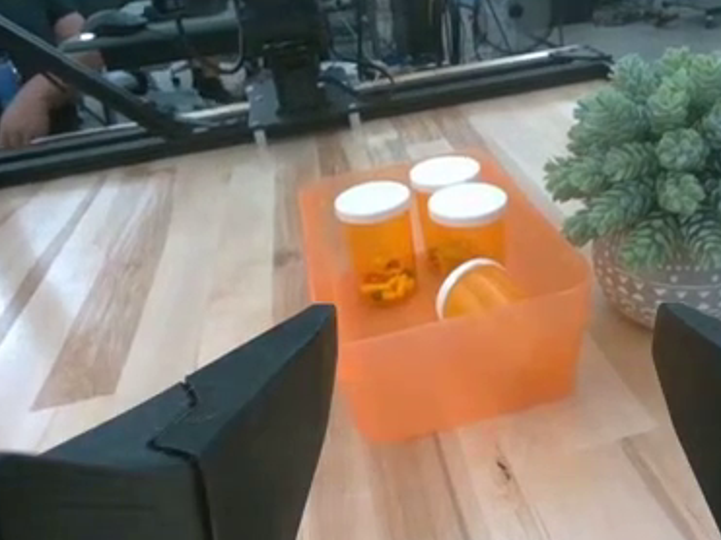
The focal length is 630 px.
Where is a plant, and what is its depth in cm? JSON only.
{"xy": [704, 160], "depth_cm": 28.9}
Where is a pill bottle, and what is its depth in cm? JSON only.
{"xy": [372, 204], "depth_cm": 37.1}
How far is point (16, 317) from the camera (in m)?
0.438
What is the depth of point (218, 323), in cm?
40.4
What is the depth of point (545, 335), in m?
0.281
